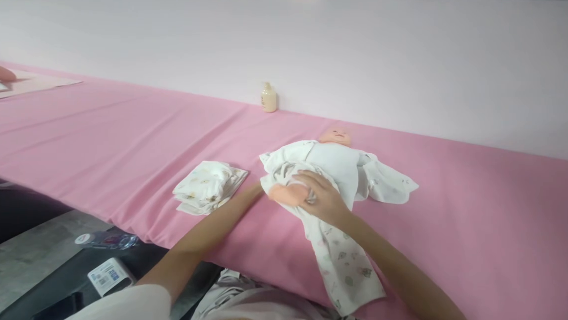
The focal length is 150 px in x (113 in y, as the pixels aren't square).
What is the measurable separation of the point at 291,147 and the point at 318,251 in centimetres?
35.6

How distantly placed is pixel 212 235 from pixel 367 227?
28.7cm

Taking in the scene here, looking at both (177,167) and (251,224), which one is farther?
(177,167)

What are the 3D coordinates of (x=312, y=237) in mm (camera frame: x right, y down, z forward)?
(53, 190, 292)

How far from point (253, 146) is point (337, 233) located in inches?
16.84

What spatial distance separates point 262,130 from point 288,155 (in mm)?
236

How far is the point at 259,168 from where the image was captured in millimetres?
502

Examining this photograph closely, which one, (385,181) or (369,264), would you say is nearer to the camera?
(369,264)

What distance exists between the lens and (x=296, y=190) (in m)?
0.251

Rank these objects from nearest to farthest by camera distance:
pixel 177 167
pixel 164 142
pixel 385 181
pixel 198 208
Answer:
pixel 198 208, pixel 385 181, pixel 177 167, pixel 164 142

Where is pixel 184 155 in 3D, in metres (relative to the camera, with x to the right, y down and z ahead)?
(-0.327, -0.018, 0.521)

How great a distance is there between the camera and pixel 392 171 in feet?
1.468

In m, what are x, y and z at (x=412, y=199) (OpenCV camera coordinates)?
(0.373, 0.153, 0.434)

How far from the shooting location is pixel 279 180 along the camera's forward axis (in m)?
0.356

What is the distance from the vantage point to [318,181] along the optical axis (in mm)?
279

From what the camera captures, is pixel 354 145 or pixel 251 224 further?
pixel 354 145

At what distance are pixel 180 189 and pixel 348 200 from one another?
409mm

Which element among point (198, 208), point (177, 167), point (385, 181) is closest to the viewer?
point (198, 208)

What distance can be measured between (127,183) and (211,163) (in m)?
0.248

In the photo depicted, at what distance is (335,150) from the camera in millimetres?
462

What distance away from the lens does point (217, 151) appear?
544 mm

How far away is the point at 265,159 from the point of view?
0.500 meters

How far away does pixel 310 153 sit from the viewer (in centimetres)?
47.5
